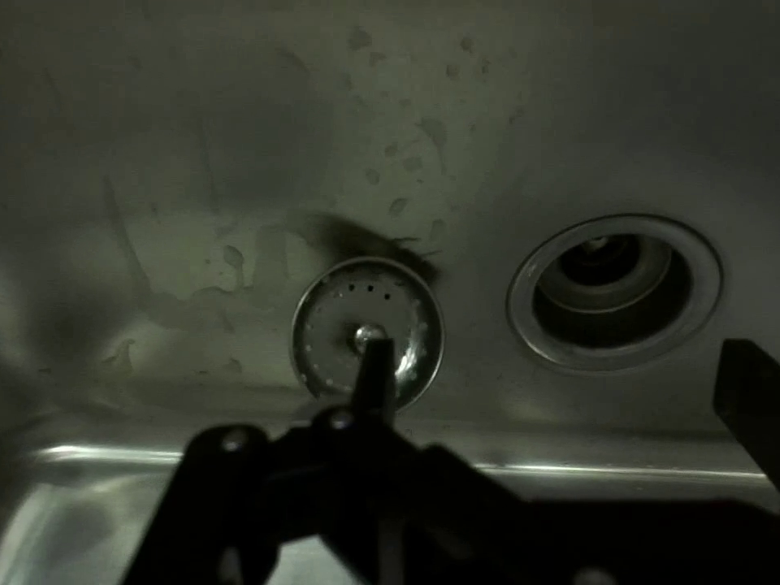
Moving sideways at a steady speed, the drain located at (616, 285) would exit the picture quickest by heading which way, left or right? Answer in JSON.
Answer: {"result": "right"}
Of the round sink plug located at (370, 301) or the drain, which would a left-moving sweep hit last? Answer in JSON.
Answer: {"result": "the round sink plug"}
